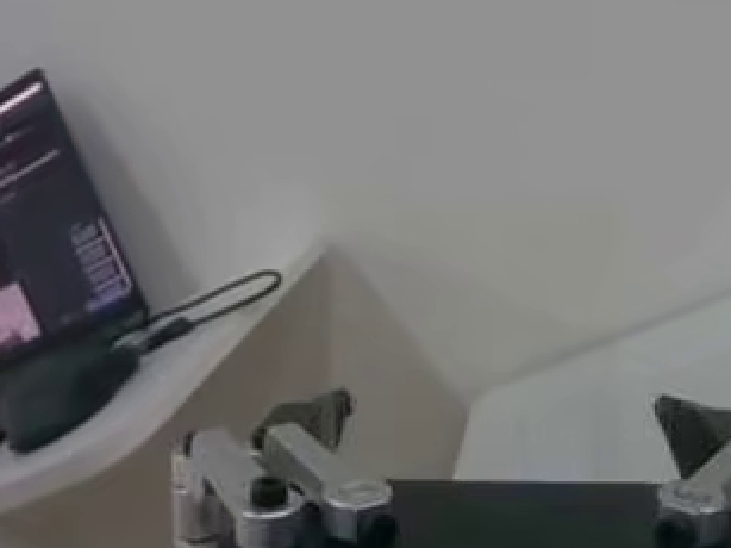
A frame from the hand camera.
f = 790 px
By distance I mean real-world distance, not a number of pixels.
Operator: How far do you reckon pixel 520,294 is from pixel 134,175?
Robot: 37.9 cm
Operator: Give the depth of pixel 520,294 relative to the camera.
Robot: 70.6 cm
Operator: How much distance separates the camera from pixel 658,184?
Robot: 63.6 cm
